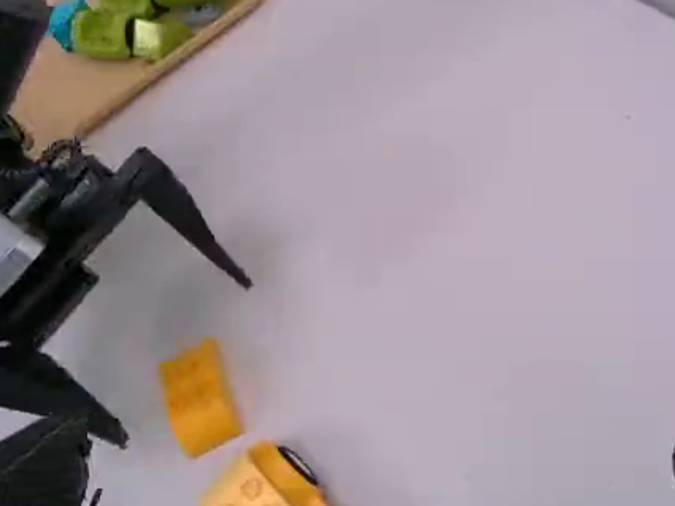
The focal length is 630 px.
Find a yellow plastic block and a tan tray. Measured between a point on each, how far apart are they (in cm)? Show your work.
Yellow plastic block: at (205, 422), depth ≈ 33.7 cm
Tan tray: at (70, 94), depth ≈ 52.5 cm
Difference in the image plane ≈ 27.4 cm
Depth difference = 52.5 − 33.7 = 18.8 cm
Straight-line distance = √(difference in the image plane² + depth difference²) = √(27.4² + 18.8²) = 33.2 cm
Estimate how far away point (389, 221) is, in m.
0.399
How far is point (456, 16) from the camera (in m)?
0.480
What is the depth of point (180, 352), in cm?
38.2
